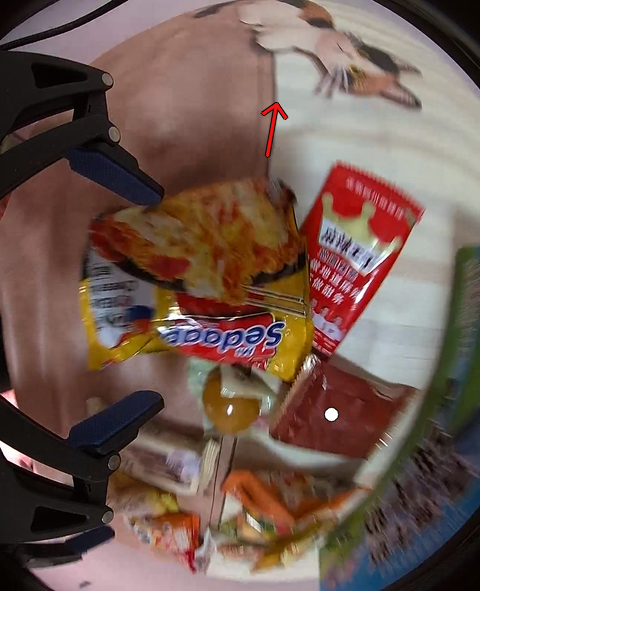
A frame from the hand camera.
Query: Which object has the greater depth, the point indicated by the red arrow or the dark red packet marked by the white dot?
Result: point indicated by the red arrow
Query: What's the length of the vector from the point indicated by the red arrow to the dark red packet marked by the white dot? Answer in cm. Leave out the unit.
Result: 23.6
